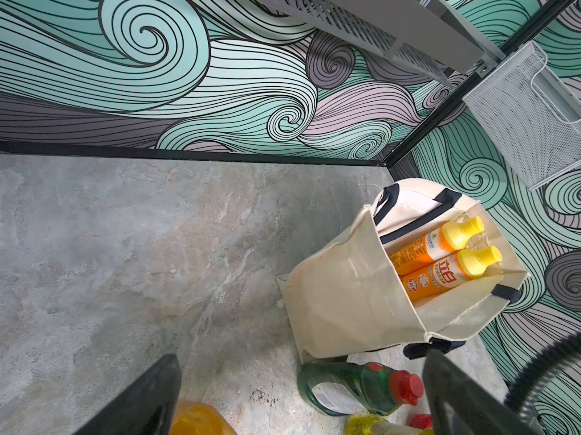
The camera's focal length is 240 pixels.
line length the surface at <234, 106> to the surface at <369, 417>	0.58 m
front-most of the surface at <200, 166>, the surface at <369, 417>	The surface at <369, 417>
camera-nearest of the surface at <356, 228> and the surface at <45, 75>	The surface at <356, 228>
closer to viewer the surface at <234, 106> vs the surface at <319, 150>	The surface at <234, 106>
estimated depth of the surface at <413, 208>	0.44 m
